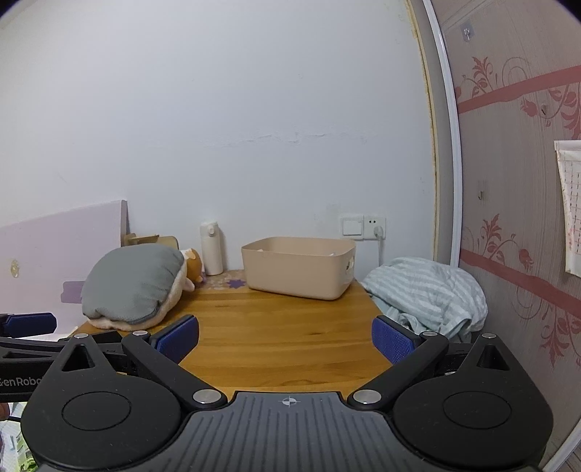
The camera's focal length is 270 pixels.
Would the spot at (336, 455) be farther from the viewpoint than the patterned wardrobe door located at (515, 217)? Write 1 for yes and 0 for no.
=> 0
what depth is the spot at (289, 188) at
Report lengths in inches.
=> 35.5
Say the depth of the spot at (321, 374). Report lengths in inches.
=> 15.1
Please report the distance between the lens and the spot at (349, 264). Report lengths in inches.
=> 26.6
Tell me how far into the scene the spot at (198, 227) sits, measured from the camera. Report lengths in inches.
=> 36.0
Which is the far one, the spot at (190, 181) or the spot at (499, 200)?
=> spot at (190, 181)
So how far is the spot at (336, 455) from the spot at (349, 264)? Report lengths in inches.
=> 25.7
